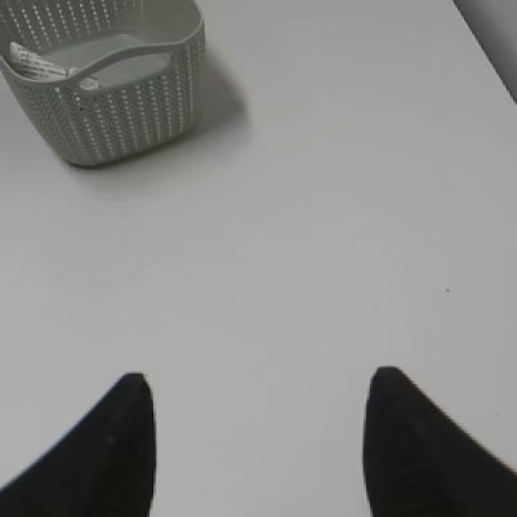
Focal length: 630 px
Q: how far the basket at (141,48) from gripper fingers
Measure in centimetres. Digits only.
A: 37.9
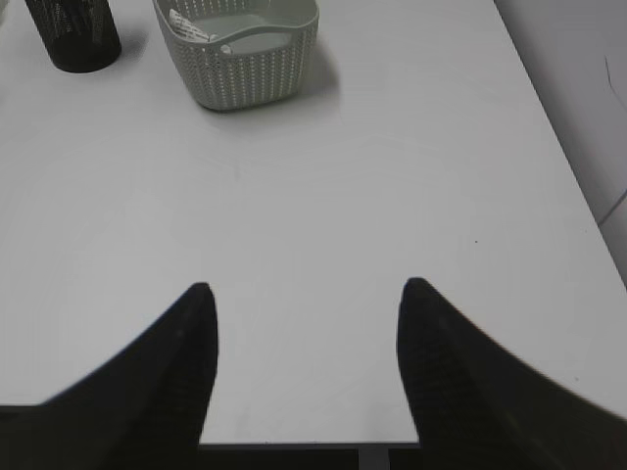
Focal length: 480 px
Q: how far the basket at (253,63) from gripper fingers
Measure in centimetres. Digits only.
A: 37.0
